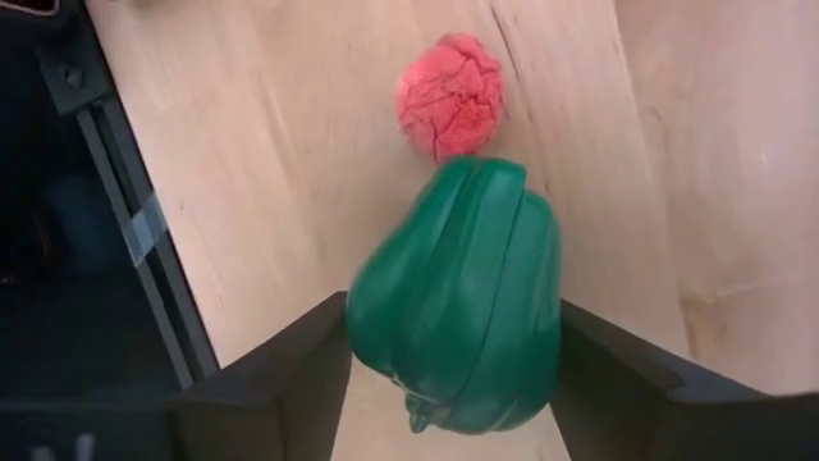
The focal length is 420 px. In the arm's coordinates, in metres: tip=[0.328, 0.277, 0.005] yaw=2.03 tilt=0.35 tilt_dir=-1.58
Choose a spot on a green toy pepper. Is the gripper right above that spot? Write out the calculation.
Green toy pepper: pixel (462, 295)
Where the gripper would land: (446, 304)
Offset right in the image ~ 0.009 m
Offset up in the image ~ 0.013 m
Image right, in the arm's axes = (cos(yaw), sin(yaw)) = (cos(2.03), sin(2.03)) = (-0.443, 0.896)
Image up, in the arm's axes = (-sin(yaw), cos(yaw)) = (-0.896, -0.443)
Move = offset right * image right + offset up * image up = 0.009 * (-0.443, 0.896) + 0.013 * (-0.896, -0.443) = (-0.016, 0.002) m
Target = tip + move = (0.328, 0.277) + (-0.016, 0.002) = (0.312, 0.279) m
Length of the move = sqrt((-0.016)**2 + 0.002**2) = 0.016 m
Lined up (within 0.02 m)? 0.016 < 0.02, so yes
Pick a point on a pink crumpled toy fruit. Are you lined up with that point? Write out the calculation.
Pink crumpled toy fruit: pixel (451, 95)
Where the gripper would land: (446, 304)
Offset right in the image ~ 0.000 m
Offset up in the image ~ 0.052 m
Image right, in the arm's axes = (cos(yaw), sin(yaw)) = (cos(2.03), sin(2.03)) = (-0.443, 0.896)
Image up, in the arm's axes = (-sin(yaw), cos(yaw)) = (-0.896, -0.443)
Move = offset right * image right + offset up * image up = 0.000 * (-0.443, 0.896) + 0.052 * (-0.896, -0.443) = (-0.047, -0.023) m
Target = tip + move = (0.328, 0.277) + (-0.047, -0.023) = (0.281, 0.254) m
Length of the move = sqrt((-0.047)**2 + (-0.023)**2) = 0.052 m
Lined up (within 0.02 m)? 0.052 >= 0.02, so no
